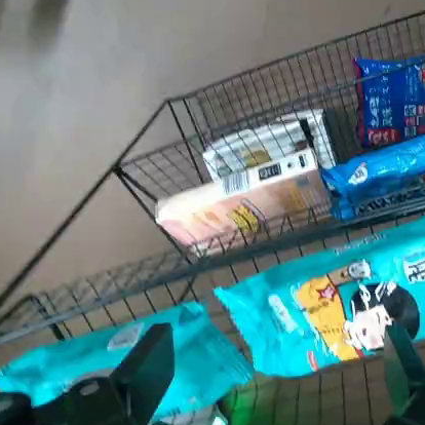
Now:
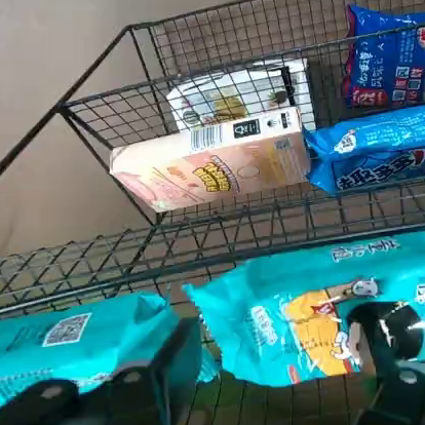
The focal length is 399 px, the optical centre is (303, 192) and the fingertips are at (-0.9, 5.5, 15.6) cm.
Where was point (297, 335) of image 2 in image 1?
[311, 322]
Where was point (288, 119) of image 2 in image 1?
[305, 160]
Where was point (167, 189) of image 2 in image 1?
[205, 232]
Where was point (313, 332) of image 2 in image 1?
[325, 319]
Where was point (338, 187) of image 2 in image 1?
[357, 216]
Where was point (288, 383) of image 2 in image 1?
[310, 370]
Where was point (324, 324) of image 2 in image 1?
[333, 312]
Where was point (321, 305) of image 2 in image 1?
[325, 287]
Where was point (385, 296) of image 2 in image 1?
[378, 277]
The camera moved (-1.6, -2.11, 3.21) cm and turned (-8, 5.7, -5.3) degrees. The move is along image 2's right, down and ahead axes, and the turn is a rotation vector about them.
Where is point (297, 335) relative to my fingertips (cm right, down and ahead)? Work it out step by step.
Match in image 1: (311, 322)
Lens distortion: small
Without the rotation = (311, 322) rotated by (8, -5.7, 5.3) degrees = (262, 262)
Parallax in y = 262 - 335 = -73 px
Pixels from centre = 262 - 192 = 70 px
Depth = (focal length × move down - pixels from centre × move ahead) / parallax = (399 × (-2.11) - 70 × 3.21) / (-73) = (-841.89 - 224.7) / (-73) = -1066.59 / (-73) = 14.6 cm
Right of the camera = (x - centre x) × depth / focal length = (297 - 303) × 14.6 / 399 = -0.2 cm
Down from the camera = (y - centre y) × depth / focal length = (335 - 192) × 14.6 / 399 = 5.2 cm
Offset = (right, down, depth) - fingertips = (-0.2, 5.2, 14.6) - (-0.9, 5.5, 15.6) = (0.7, -0.3, -1.0) cm
Between the fingers? yes
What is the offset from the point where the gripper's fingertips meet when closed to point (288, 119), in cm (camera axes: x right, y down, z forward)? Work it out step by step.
Match in image 1: (305, 160)
Lens distortion: small
Without the rotation = (305, 160) rotated by (8, -5.7, 5.3) degrees = (270, 101)
Parallax in x = 270 - 288 = -18 px
Pixels from centre = 270 - 303 = -33 px
Depth = (focal length × move right - pixels from centre × move ahead) / parallax = (399 × (-1.6) - (-33) × 3.21) / (-18) = (-638.4 - (-105.93)) / (-18) = -532.47 / (-18) = 29.6 cm
Right of the camera = (x - centre x) × depth / focal length = (288 - 303) × 29.6 / 399 = -1.1 cm
Down from the camera = (y - centre y) × depth / focal length = (119 - 192) × 29.6 / 399 = -5.4 cm
Offset = (right, down, depth) - fingertips = (-1.1, -5.4, 29.6) - (-0.9, 5.5, 15.6) = (-0.2, -10.9, 14.0) cm
Between the fingers? no
